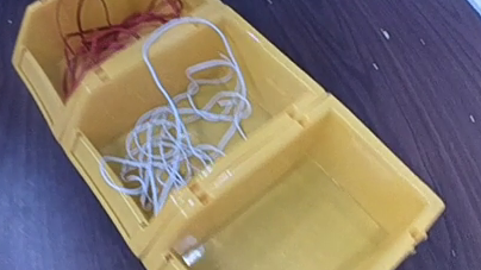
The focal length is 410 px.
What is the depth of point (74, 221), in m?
0.313
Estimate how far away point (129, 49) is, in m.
0.310
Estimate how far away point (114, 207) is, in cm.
28.6
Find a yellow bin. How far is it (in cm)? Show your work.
Pixel: (308, 213)
Edges: (122, 233), (290, 61)
Apparent size = sqrt((290 - 122)**2 + (233 - 61)**2) = 240 px
True size ~ 18.2 cm
Distance from the camera = focal length * true size / apparent size = 410 * 18.2 / 240 = 31.1 cm
